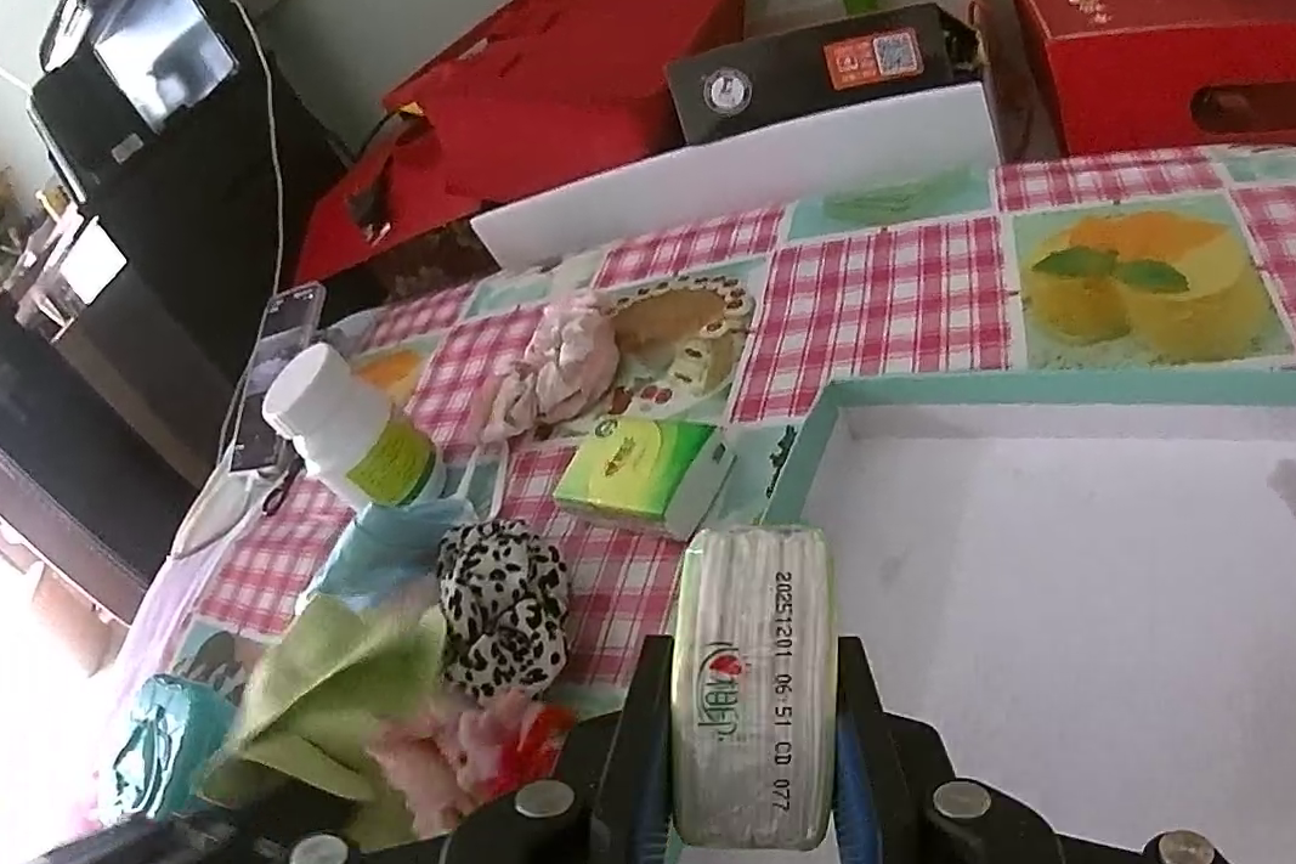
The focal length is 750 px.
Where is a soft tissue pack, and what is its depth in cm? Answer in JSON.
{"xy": [750, 699], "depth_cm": 9.8}
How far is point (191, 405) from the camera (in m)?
0.838
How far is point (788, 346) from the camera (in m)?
0.345
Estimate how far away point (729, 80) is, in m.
0.431
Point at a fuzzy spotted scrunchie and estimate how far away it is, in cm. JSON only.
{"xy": [501, 604], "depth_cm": 25.2}
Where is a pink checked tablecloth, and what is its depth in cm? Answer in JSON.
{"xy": [887, 322], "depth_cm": 32.9}
